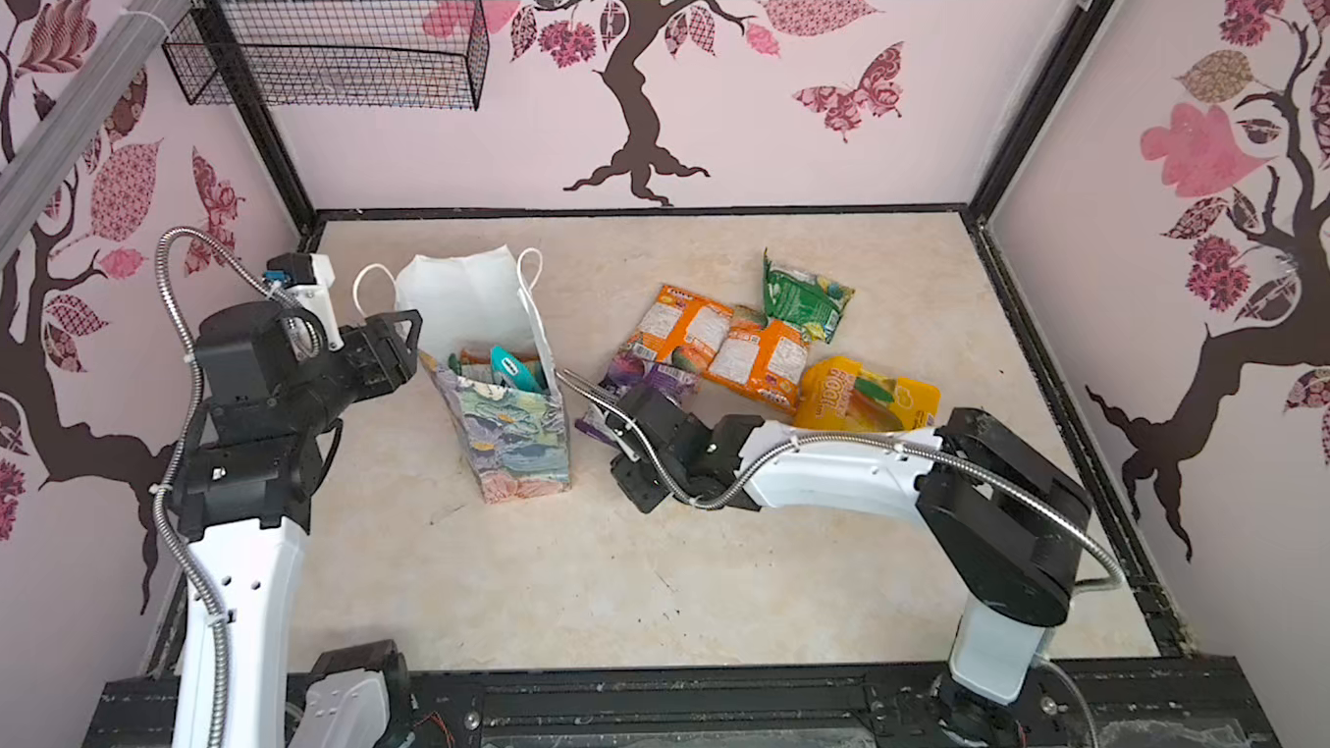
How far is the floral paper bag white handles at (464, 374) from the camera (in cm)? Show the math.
Edges: (442, 250), (487, 499)
Physical span: about 31.5 cm
Apparent span = sqrt((487 - 442)^2 + (499 - 250)^2) = 253 px
Focal length: about 710 px
Depth = focal length * physical span / apparent span = 710 * 31.5 / 253 = 88.4 cm
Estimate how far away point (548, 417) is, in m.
0.741
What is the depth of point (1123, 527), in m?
0.940
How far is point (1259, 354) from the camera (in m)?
0.754
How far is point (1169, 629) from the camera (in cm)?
83.9
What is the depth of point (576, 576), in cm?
84.8
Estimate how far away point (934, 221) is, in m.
1.241
